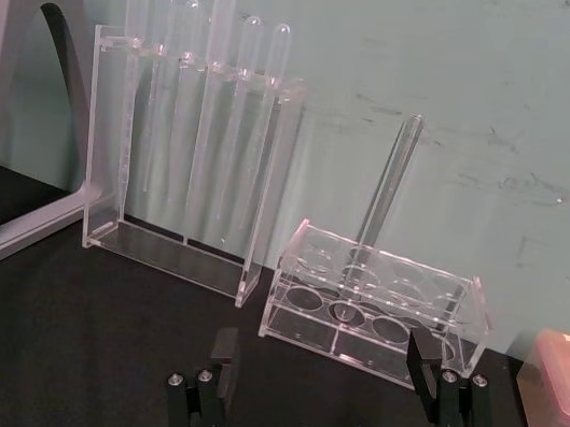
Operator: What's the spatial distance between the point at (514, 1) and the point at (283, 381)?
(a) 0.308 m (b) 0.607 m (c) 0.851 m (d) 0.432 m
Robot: a
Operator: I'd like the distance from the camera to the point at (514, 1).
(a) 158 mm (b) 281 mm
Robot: b
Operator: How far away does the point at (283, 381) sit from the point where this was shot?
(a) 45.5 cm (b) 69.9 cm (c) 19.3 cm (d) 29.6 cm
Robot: d
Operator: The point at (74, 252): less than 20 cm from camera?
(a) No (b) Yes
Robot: a
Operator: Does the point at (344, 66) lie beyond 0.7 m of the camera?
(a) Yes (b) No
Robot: b
